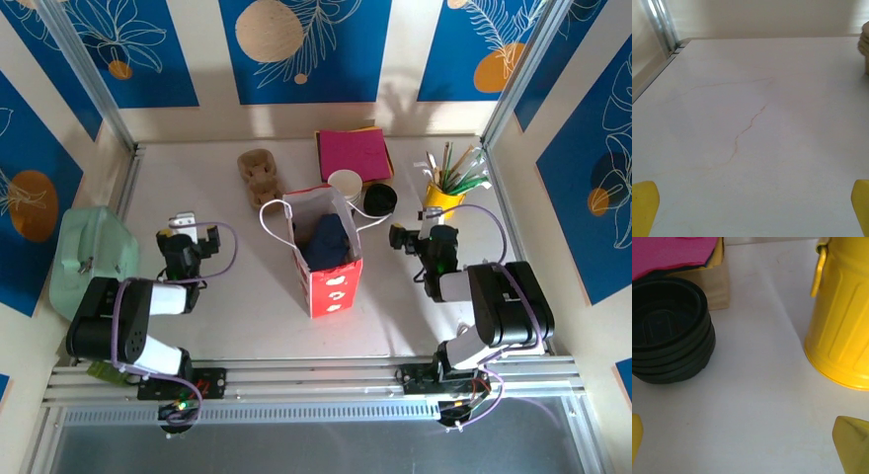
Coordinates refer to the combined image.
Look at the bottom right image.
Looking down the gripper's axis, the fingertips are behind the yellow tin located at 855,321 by 5 centimeters.
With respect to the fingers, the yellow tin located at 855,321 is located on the right.
